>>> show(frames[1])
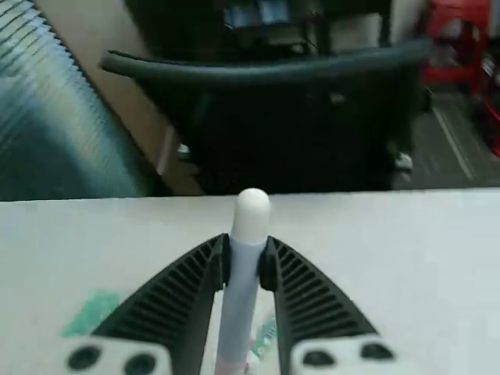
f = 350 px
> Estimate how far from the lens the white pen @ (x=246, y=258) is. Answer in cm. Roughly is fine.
13 cm.
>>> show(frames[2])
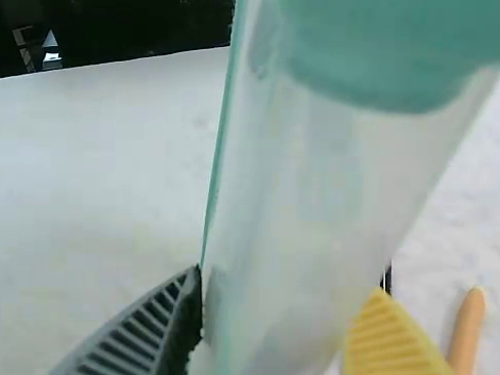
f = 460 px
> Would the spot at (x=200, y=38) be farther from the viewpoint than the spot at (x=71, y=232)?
Yes.
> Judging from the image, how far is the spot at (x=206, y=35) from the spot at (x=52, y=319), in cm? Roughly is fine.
43 cm.
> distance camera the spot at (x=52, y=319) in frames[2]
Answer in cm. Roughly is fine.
25 cm.
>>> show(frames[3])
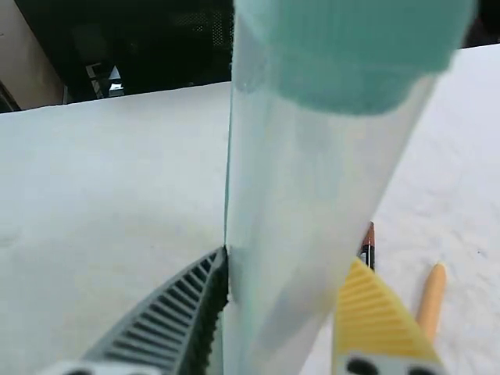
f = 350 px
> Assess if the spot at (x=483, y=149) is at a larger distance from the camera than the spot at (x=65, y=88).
No.
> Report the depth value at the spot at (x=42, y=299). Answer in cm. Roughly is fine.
25 cm.
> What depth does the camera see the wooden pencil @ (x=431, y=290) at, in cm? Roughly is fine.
24 cm.
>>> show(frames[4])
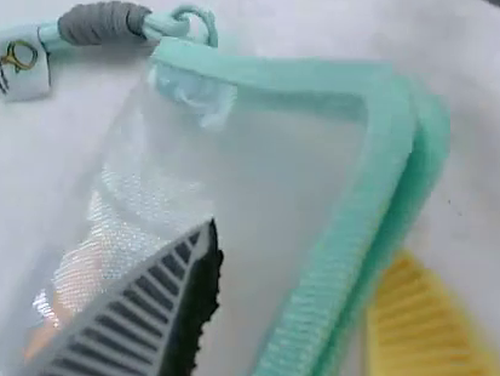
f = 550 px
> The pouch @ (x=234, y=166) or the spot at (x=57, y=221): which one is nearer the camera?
The pouch @ (x=234, y=166).
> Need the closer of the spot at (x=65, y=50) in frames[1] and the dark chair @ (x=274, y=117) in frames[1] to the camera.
The dark chair @ (x=274, y=117) in frames[1].
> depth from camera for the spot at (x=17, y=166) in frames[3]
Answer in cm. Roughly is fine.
36 cm.
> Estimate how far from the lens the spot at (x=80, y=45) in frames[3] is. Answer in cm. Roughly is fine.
128 cm.
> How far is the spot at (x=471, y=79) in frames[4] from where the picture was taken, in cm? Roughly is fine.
17 cm.
